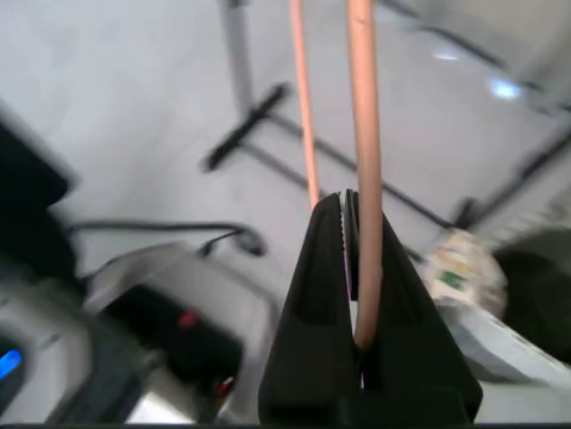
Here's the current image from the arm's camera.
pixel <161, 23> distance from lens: 143.1 cm
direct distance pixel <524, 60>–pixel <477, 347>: 103.8 cm
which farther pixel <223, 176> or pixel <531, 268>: pixel <223, 176>
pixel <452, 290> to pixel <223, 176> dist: 77.4 cm
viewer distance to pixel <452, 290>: 63.3 cm
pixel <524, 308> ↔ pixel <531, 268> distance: 11.8 cm
